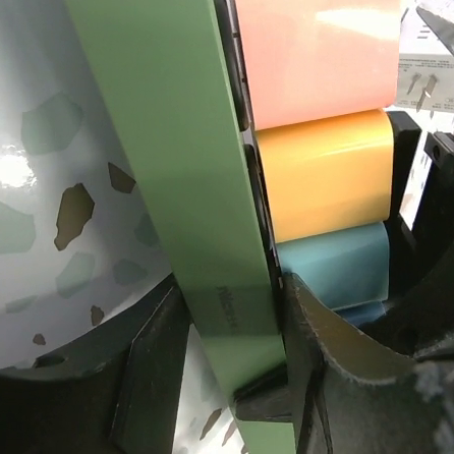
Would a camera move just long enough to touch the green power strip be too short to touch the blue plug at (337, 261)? yes
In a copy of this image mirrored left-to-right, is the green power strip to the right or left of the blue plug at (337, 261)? right
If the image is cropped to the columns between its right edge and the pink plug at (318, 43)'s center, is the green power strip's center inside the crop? no
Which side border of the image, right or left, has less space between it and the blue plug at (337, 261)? right
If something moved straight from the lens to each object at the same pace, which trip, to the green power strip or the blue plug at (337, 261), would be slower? the blue plug
